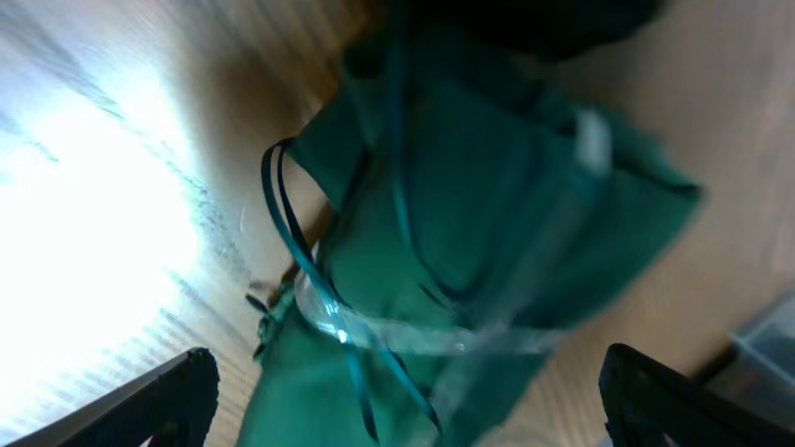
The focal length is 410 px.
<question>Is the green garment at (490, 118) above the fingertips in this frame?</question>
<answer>Yes.</answer>
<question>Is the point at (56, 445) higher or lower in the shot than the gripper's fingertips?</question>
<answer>The point at (56, 445) is lower in the shot.</answer>
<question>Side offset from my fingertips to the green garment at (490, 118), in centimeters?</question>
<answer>It's 2.6 cm to the right.</answer>
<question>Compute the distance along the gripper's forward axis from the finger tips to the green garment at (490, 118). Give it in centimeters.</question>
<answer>Approximately 4.2 cm.</answer>
